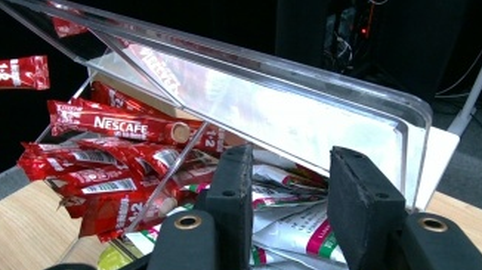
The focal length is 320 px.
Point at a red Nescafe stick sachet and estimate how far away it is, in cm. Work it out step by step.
Pixel: (21, 73)
Edge pixels: (1, 61), (1, 87)
Span in the image = 87 − 61 = 26 px
True span ≈ 2.0 cm
Distance from the camera = focal length × true span / span in the image = 320 × 2.0 / 26 = 24.6 cm
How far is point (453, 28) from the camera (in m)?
1.329
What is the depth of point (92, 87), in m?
0.257
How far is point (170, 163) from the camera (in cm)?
19.9
